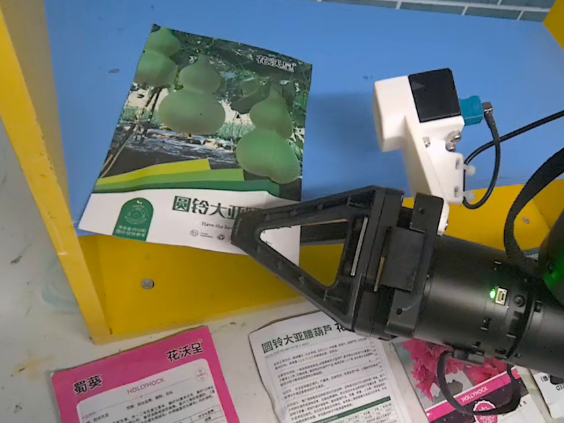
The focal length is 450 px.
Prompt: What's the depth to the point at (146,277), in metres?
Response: 0.400 metres

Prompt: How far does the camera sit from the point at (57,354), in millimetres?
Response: 366 millimetres

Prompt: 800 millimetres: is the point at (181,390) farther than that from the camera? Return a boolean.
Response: False

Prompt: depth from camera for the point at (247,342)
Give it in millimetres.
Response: 386 millimetres

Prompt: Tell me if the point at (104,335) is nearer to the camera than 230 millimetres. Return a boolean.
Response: False

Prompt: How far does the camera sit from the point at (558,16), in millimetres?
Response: 484 millimetres

